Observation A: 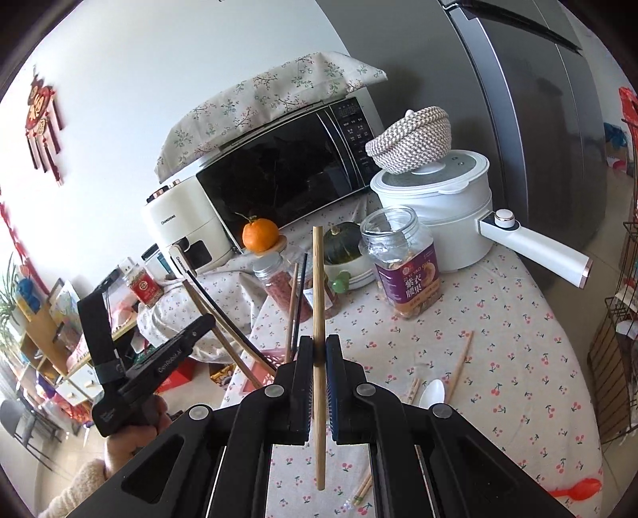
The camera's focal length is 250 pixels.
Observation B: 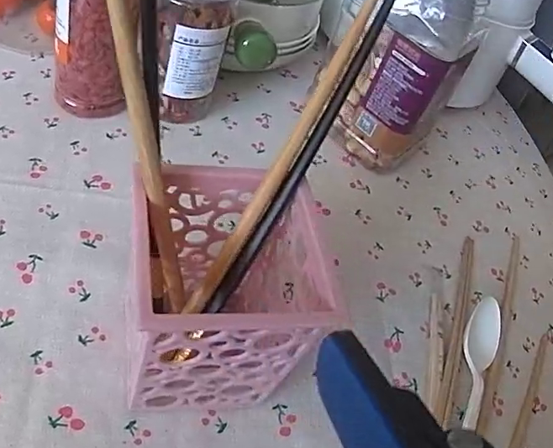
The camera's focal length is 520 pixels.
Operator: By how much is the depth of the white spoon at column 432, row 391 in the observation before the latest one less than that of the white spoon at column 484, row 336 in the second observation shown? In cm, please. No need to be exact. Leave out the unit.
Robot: 6
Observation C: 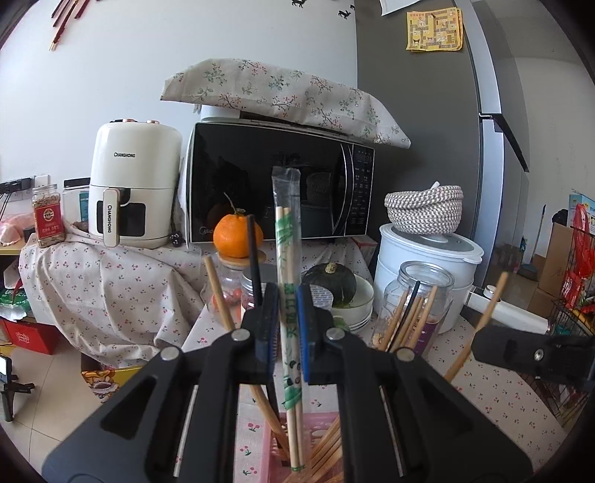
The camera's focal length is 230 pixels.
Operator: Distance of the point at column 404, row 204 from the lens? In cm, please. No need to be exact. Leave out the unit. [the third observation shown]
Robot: 38
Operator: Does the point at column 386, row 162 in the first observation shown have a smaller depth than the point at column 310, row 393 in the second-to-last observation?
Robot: no
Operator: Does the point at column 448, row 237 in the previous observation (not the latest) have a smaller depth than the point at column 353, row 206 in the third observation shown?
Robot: yes
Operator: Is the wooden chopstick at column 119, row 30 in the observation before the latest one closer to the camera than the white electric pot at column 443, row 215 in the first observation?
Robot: yes
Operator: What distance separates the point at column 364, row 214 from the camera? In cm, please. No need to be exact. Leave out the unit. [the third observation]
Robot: 58
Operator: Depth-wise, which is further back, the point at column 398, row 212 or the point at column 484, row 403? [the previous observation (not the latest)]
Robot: point at column 398, row 212
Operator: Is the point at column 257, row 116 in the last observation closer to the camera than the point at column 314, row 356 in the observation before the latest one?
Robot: no
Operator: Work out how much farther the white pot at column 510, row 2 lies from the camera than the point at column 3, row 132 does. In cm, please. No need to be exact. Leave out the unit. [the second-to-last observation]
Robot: 8
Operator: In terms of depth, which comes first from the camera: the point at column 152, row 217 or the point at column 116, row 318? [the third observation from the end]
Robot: point at column 152, row 217
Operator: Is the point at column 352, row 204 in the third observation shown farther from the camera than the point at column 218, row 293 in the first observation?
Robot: no
